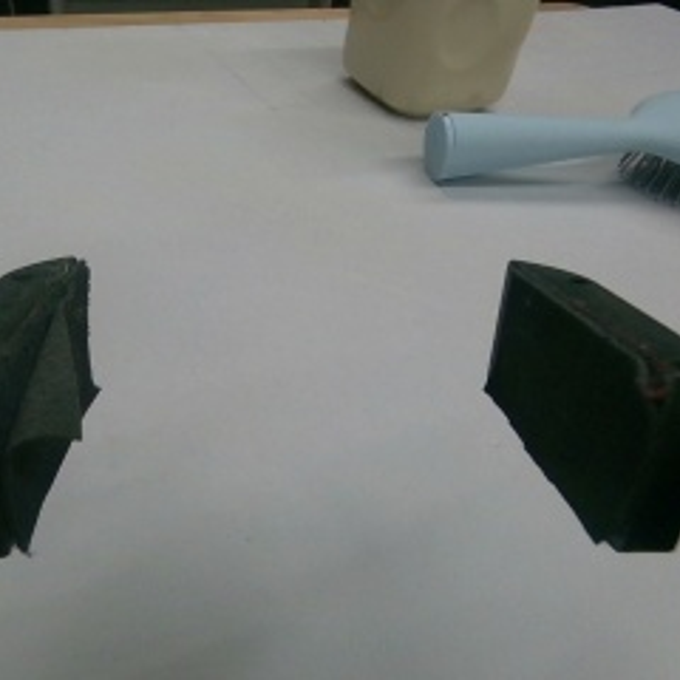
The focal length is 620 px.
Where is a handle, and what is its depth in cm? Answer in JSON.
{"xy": [474, 143], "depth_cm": 27.7}
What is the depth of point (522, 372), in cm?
10.0
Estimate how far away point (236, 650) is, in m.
0.127
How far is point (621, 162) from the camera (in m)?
0.328
